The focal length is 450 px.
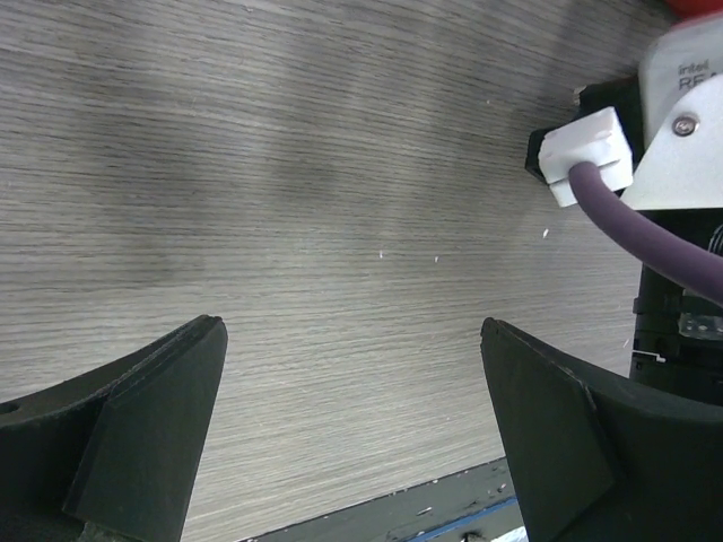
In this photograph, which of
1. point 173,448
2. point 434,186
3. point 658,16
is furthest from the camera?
point 658,16

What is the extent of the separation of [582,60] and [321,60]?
141 millimetres

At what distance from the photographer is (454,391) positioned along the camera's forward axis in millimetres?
285

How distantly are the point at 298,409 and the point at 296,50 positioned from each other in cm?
16.4

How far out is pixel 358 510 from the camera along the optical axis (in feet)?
0.945

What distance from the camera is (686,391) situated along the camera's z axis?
15.8 cm

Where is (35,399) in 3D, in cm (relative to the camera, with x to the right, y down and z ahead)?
(-5.9, 2.3, 7.9)

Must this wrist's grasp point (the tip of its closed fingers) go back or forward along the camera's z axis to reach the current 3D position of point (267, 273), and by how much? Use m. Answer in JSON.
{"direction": "forward", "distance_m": 0.035}

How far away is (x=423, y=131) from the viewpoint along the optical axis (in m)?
0.192

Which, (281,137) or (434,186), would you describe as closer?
(281,137)

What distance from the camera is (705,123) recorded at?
0.106 meters

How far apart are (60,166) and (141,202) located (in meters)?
0.025

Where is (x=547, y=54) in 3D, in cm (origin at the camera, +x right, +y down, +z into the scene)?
(8.7, -10.3, 20.7)

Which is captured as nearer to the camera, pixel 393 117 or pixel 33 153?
pixel 33 153

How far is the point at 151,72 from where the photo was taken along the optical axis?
13.6cm

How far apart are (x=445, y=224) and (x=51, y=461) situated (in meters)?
0.186

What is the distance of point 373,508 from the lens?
0.972ft

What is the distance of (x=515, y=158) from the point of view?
225 mm

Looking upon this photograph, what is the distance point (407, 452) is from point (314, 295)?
147 mm

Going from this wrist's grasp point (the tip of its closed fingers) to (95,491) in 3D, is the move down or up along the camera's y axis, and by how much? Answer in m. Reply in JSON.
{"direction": "down", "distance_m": 0.020}

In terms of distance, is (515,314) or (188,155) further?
(515,314)

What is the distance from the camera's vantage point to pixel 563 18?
0.202 meters

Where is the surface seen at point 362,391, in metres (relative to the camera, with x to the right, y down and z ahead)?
(0.000, 0.064, 0.242)

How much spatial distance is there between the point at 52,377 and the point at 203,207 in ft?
0.273

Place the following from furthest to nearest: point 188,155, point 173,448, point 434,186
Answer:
point 434,186
point 188,155
point 173,448

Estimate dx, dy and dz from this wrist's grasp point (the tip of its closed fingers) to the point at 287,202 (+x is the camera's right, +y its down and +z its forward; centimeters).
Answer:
(-2.6, -4.6, 2.6)

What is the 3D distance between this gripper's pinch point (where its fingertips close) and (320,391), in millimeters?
91
